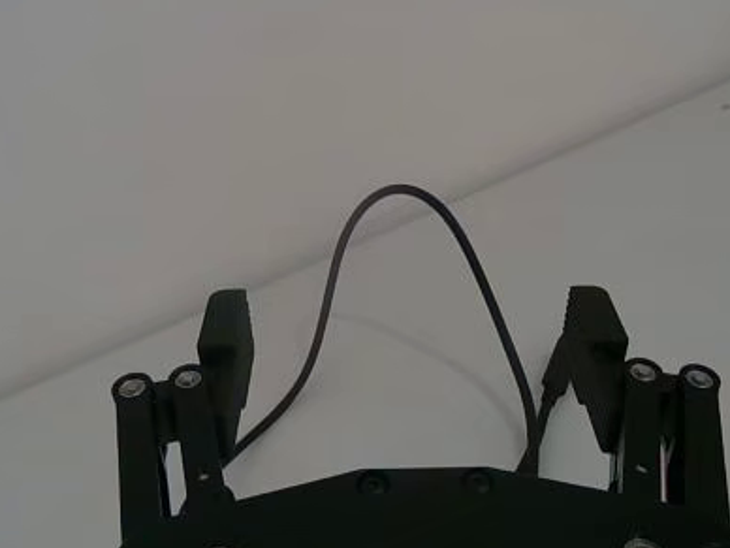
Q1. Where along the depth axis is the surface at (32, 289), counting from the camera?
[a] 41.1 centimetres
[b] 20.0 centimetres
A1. [a] 41.1 centimetres

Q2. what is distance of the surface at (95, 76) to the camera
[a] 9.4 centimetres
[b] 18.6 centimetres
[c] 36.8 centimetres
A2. [c] 36.8 centimetres

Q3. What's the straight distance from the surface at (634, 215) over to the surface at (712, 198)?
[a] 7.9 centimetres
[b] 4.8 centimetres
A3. [b] 4.8 centimetres

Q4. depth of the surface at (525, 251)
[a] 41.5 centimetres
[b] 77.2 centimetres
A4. [a] 41.5 centimetres

